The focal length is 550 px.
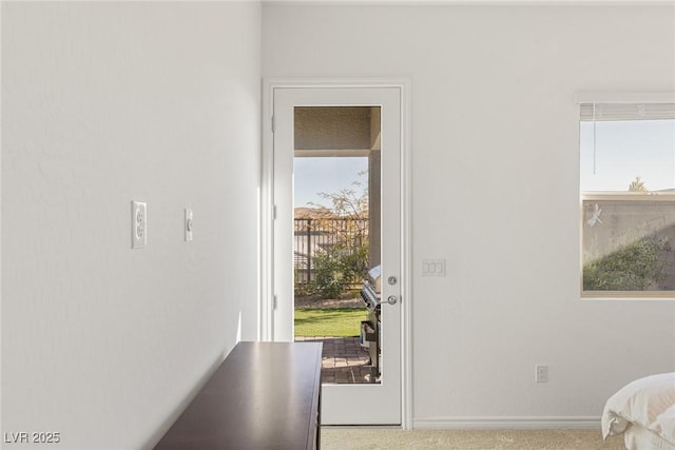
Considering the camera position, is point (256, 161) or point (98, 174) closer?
point (98, 174)

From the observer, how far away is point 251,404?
1.54m

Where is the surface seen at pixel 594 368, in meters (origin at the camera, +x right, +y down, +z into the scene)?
(1.59, 0.89, 3.38)

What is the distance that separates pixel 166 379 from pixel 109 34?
2.78 feet

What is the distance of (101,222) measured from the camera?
985mm

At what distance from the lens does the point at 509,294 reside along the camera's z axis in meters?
3.38

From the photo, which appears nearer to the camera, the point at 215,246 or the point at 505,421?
the point at 215,246

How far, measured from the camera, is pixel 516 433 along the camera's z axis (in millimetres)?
3307

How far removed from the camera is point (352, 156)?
134 inches

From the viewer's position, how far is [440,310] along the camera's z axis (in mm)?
3383

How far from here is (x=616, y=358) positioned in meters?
3.38

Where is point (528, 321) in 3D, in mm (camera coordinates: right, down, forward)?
(1190, 603, 3389)

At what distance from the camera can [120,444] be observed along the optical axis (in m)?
1.10

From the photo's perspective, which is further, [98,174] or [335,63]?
[335,63]

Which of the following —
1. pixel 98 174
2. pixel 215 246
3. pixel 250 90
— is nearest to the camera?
pixel 98 174

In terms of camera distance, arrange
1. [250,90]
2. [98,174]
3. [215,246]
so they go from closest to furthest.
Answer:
[98,174]
[215,246]
[250,90]

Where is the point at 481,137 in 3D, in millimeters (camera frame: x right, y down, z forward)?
(889, -541, 3365)

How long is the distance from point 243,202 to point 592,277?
227cm

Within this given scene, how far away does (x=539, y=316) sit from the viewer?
3.39m

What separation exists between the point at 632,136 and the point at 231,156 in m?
2.60

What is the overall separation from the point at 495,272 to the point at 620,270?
83cm

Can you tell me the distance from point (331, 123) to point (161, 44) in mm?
2095

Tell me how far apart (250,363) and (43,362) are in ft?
4.29
